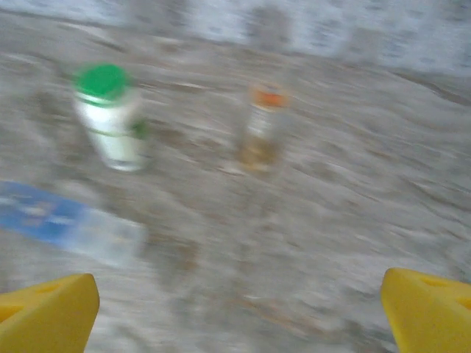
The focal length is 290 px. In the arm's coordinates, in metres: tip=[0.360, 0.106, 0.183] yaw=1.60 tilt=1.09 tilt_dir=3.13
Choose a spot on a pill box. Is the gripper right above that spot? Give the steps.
Pill box: at (70, 224)
Where the gripper would land: (225, 348)
Offset right in the picture ≈ -0.149 m
Offset up in the picture ≈ 0.102 m
Picture right, in the arm's axes = (cos(yaw), sin(yaw)) = (cos(1.60), sin(1.60)) = (-0.029, 1.000)
Picture up, in the arm's axes = (-sin(yaw), cos(yaw)) = (-1.000, -0.029)
Move = offset right × picture right + offset up × picture up = -0.149 × (-0.029, 1.000) + 0.102 × (-1.000, -0.029) = (-0.098, -0.152) m
New position = tip + move = (0.360, 0.106) + (-0.098, -0.152) = (0.262, -0.046) m
Distance to move = √((-0.098)² + (-0.152)²) = 0.181 m
Lined up (within 0.02 m)? 0.181 ≥ 0.02, so no
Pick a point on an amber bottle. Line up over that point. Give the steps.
Amber bottle: at (261, 129)
Where the gripper would land: (225, 348)
Offset right in the picture ≈ 0.031 m
Offset up in the picture ≈ 0.171 m
Picture right, in the arm's axes = (cos(yaw), sin(yaw)) = (cos(1.60), sin(1.60)) = (-0.029, 1.000)
Picture up, in the arm's axes = (-sin(yaw), cos(yaw)) = (-1.000, -0.029)
Move = offset right × picture right + offset up × picture up = 0.031 × (-0.029, 1.000) + 0.171 × (-1.000, -0.029) = (-0.172, 0.026) m
New position = tip + move = (0.360, 0.106) + (-0.172, 0.026) = (0.188, 0.132) m
Distance to move = √((-0.172)² + 0.026²) = 0.174 m
Lined up to begin with (within 0.02 m)? 0.174 ≥ 0.02, so no
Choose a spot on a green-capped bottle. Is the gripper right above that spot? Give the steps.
Green-capped bottle: at (111, 125)
Where the gripper would land: (225, 348)
Offset right in the picture ≈ -0.103 m
Offset up in the picture ≈ 0.162 m
Picture right, in the arm's axes = (cos(yaw), sin(yaw)) = (cos(1.60), sin(1.60)) = (-0.029, 1.000)
Picture up, in the arm's axes = (-sin(yaw), cos(yaw)) = (-1.000, -0.029)
Move = offset right × picture right + offset up × picture up = -0.103 × (-0.029, 1.000) + 0.162 × (-1.000, -0.029) = (-0.159, -0.108) m
New position = tip + move = (0.360, 0.106) + (-0.159, -0.108) = (0.201, -0.002) m
Distance to move = √((-0.159)² + (-0.108)²) = 0.192 m
Lined up (within 0.02 m)? 0.192 ≥ 0.02, so no
